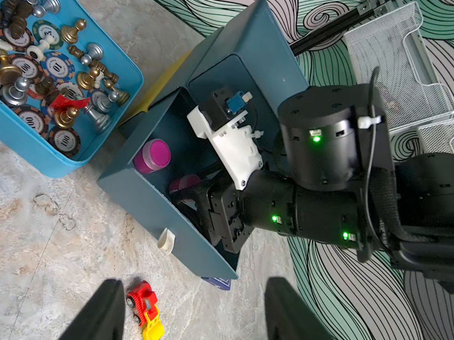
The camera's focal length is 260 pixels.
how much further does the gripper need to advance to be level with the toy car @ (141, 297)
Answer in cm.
15.3
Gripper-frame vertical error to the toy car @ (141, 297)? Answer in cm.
down: 22.9
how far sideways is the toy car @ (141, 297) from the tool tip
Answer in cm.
left: 6.8
